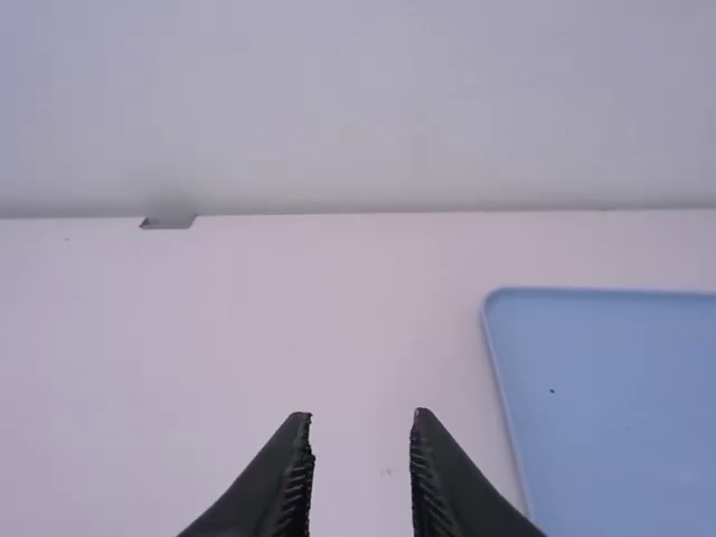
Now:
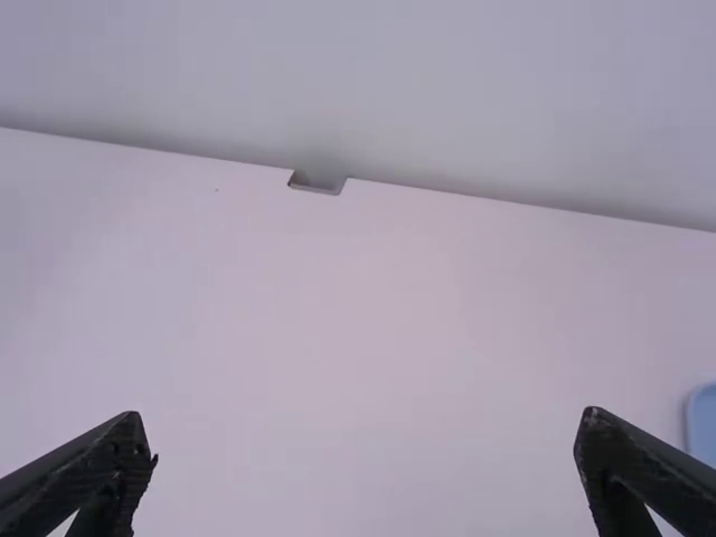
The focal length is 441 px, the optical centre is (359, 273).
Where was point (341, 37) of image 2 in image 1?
[172, 92]
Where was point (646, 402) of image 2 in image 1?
[453, 317]
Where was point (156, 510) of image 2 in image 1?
out of view
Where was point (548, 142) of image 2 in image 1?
[352, 161]
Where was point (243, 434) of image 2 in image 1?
[93, 413]
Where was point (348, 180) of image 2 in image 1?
[197, 218]
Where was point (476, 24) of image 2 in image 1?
[274, 72]
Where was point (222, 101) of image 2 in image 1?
[69, 161]
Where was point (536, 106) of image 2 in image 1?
[335, 132]
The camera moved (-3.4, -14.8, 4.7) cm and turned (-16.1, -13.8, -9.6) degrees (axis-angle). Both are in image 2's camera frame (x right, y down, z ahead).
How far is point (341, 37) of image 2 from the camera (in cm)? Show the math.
In image 1: (172, 92)
Lens distortion: small
Corrected for the turn = (172, 92) rotated by (16.1, 13.8, 9.6) degrees = (312, -82)
Disparity in y = -82 - 37 = -119 px
Pixels from centre = -82 - 273 = -355 px
Depth = (focal length × move down - pixels from centre × move ahead) / disparity = (441 × (-14.8) - (-355) × 4.7) / (-119) = (-6526.8 - (-1668.5)) / (-119) = -4858.3 / (-119) = 40.8 cm
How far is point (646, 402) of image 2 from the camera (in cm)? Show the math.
In image 1: (453, 317)
Lens distortion: small
Corrected for the turn = (453, 317) rotated by (16.1, 13.8, 9.6) degrees = (575, 217)
Disparity in y = 217 - 402 = -185 px
Pixels from centre = 217 - 273 = -56 px
Depth = (focal length × move down - pixels from centre × move ahead) / disparity = (441 × (-14.8) - (-56) × 4.7) / (-185) = (-6526.8 - (-263.2)) / (-185) = -6263.6 / (-185) = 33.9 cm
